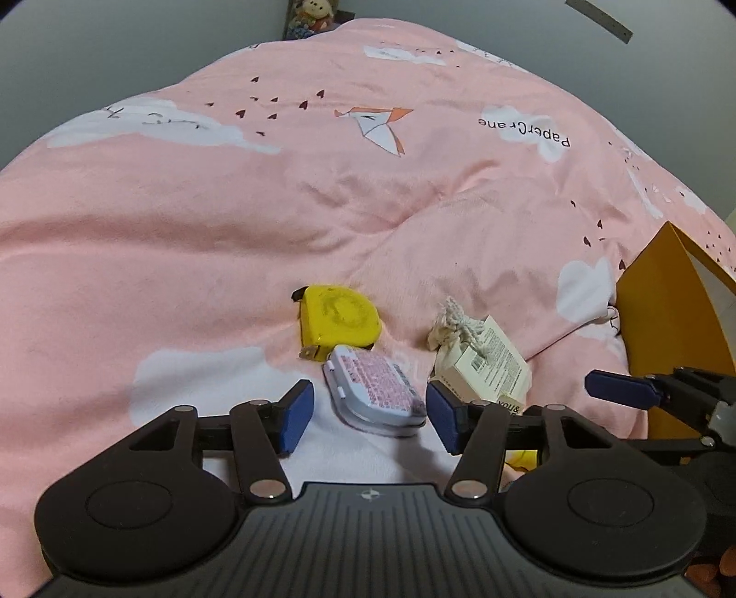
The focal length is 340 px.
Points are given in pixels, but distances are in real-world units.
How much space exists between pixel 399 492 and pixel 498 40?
2128 millimetres

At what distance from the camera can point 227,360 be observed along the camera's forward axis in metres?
0.15

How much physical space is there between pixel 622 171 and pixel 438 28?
161.7 centimetres

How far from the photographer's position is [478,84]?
50.9 cm

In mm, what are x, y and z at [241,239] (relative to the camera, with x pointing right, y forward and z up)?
(-76, 190, 40)

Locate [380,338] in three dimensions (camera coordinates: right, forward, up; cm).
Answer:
(0.6, 22.3, -1.9)

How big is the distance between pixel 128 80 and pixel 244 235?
4.019 feet

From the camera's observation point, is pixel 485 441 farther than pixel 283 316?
No

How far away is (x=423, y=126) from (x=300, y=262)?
0.926ft

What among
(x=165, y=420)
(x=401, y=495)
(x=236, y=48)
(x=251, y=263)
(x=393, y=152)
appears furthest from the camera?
(x=236, y=48)

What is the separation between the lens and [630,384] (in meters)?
0.16

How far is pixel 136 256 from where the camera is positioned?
5.18 inches

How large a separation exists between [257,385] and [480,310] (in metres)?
0.18

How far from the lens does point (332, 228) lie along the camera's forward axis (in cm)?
25.9

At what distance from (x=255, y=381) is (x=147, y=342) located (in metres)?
0.06

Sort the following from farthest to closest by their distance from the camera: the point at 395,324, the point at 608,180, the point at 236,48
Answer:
the point at 236,48 > the point at 608,180 > the point at 395,324

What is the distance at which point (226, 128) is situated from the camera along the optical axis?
0.882ft

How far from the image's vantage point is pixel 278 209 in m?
0.22

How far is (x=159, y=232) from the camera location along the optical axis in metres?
0.14

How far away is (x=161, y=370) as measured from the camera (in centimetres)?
11.7

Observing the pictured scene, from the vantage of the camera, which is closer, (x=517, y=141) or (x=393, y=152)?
(x=393, y=152)

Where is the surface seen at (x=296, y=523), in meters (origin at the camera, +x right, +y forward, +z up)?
(-0.013, 0.052, -0.038)

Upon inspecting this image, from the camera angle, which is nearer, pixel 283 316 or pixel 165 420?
pixel 165 420
